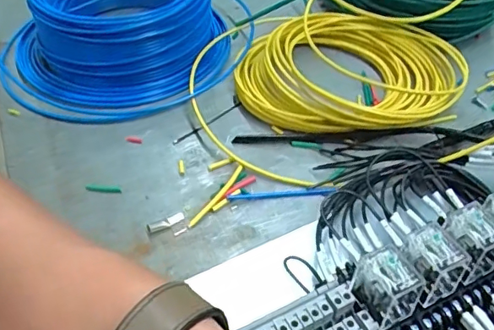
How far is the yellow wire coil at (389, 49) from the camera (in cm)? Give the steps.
Endpoints: (233, 72), (469, 72)
Actual size ≈ 22.3 cm
Apparent size = 469 - 233 = 236 px
Focal length ≈ 510 px
Depth = focal length * actual size / apparent size = 510 * 22.3 / 236 = 48.2 cm
